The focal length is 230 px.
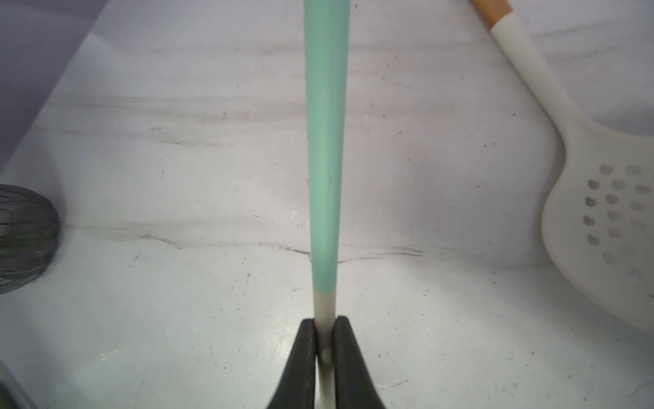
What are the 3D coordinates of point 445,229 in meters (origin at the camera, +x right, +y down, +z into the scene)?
(0.100, 0.023, 0.187)

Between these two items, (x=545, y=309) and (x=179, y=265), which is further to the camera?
(x=179, y=265)

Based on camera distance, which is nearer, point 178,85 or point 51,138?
point 178,85

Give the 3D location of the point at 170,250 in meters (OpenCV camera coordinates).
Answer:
(-0.151, 0.047, 0.226)

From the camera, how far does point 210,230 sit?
0.22m

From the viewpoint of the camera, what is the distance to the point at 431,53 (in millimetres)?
209

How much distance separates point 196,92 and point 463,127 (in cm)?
26.6

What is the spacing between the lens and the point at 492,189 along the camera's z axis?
0.18 meters

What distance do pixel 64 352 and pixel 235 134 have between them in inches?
10.58

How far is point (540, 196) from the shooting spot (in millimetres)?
179

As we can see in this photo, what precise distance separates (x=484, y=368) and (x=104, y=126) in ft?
1.40

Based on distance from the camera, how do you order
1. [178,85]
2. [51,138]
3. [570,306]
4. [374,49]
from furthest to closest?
1. [51,138]
2. [178,85]
3. [374,49]
4. [570,306]

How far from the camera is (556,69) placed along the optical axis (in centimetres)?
19.0

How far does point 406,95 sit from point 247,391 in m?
0.28

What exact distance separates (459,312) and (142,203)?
31.0 cm

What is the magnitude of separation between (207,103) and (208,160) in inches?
2.31

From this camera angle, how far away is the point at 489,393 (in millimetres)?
168

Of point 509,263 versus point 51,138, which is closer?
point 509,263

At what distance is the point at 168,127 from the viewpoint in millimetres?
246

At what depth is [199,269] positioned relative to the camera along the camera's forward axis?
21.8 centimetres

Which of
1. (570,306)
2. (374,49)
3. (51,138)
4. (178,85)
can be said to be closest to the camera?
(570,306)

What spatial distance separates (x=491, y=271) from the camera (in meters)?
0.18

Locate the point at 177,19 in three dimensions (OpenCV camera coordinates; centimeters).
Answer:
(-16.8, -19.4, 26.4)
